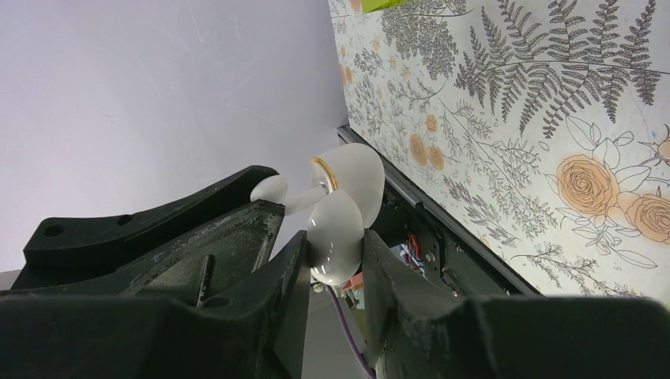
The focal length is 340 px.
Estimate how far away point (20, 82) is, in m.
0.540
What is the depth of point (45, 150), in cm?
59.7
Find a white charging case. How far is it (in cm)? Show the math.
Location: (338, 227)
Endpoints: (335, 191), (335, 286)
Size in the image = 286 - 191 = 95 px
Real size: about 3.8 cm
Depth = focal length * real size / size in the image = 340 * 3.8 / 95 = 13.6 cm
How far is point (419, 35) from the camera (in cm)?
32.9
